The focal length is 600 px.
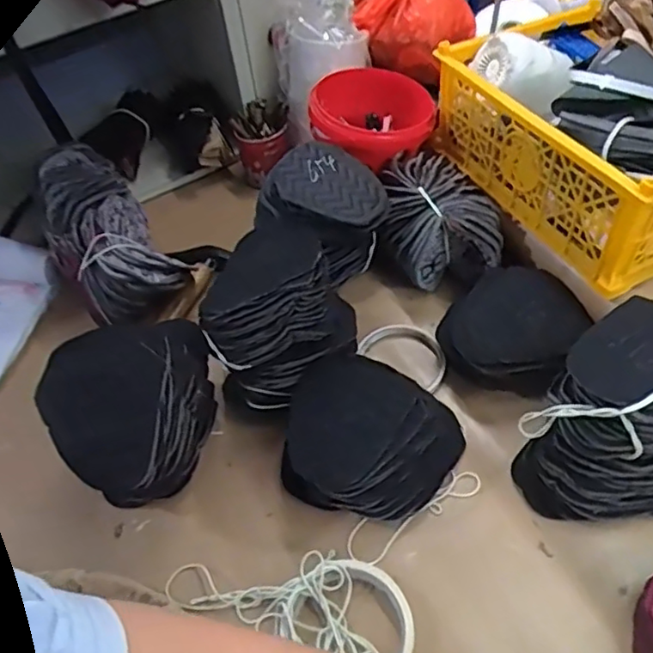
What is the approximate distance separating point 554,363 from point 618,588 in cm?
16.7

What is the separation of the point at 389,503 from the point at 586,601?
0.151 m

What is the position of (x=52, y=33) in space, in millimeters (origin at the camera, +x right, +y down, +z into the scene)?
(-211, -225, 460)

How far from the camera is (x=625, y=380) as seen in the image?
393 mm

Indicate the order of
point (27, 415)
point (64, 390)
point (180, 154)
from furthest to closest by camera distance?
point (180, 154), point (27, 415), point (64, 390)

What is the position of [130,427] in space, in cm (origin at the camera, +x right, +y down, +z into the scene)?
(-13.1, 6.7, 39.7)

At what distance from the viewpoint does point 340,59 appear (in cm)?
63.1

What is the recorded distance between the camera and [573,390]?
41.6 cm

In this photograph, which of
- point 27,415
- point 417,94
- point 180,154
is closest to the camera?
point 27,415

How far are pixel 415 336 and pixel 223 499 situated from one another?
229 mm

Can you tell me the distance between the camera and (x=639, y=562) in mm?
425

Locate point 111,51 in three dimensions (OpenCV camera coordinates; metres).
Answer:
(-0.244, -0.312, 0.677)

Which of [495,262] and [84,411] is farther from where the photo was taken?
[495,262]

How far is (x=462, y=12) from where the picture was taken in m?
0.650

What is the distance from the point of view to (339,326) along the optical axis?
1.634 feet

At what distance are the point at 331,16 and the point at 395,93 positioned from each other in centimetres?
13.2

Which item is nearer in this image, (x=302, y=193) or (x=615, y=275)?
(x=615, y=275)

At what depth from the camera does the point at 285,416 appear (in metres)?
0.499

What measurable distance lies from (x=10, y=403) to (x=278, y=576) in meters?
0.273

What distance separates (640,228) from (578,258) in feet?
0.234

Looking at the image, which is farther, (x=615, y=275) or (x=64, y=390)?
(x=615, y=275)

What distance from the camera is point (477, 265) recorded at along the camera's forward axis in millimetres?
574

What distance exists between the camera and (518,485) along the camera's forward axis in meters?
0.468
